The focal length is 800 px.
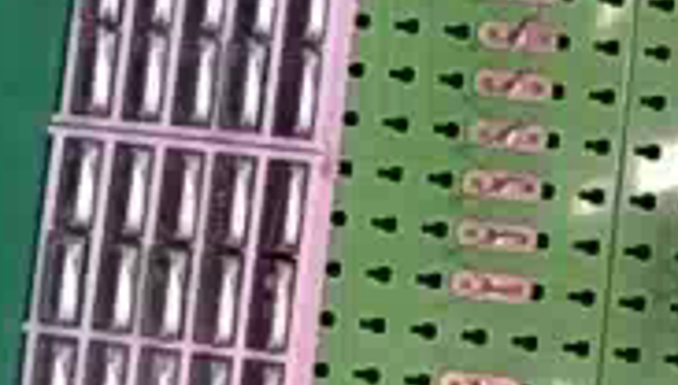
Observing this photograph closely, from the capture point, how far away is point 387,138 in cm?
79.6

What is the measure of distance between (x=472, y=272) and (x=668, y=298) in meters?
0.192

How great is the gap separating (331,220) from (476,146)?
16.0 cm

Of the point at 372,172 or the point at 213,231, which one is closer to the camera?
the point at 213,231

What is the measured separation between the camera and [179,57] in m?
0.661

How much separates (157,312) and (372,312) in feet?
0.739

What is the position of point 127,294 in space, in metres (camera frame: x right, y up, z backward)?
(-0.167, -0.082, -0.643)

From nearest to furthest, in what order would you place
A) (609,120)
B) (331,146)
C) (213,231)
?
(213,231)
(331,146)
(609,120)

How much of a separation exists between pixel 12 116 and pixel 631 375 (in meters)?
0.592

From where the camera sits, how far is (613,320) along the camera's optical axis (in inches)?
29.93

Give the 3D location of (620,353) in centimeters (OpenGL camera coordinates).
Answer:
(27.5, -15.7, -76.2)

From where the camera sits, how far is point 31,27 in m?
0.620

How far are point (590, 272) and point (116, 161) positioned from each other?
45.0 cm

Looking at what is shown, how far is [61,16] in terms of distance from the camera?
0.665m

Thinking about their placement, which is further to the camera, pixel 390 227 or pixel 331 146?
pixel 390 227

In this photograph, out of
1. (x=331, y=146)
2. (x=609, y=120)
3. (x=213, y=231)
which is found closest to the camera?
(x=213, y=231)

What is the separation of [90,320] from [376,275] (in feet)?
0.926

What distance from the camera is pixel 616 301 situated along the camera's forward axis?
0.762m

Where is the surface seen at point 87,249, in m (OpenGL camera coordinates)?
(-0.201, -0.047, -0.650)

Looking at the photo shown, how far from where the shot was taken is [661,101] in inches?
30.80

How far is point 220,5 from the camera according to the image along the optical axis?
2.163 feet

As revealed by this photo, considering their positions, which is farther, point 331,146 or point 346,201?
point 346,201

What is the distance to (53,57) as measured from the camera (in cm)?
65.7
